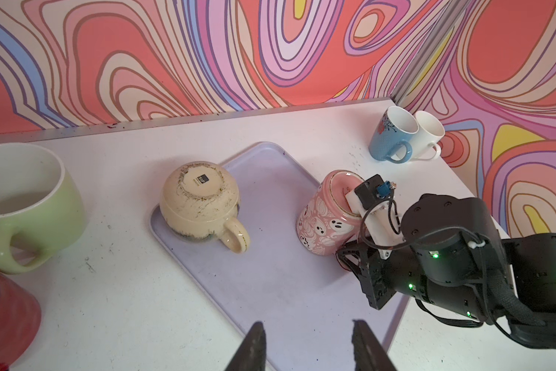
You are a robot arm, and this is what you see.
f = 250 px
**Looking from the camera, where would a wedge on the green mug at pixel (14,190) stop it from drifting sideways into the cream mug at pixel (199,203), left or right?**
right

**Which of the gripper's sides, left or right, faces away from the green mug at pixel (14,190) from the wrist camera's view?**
right

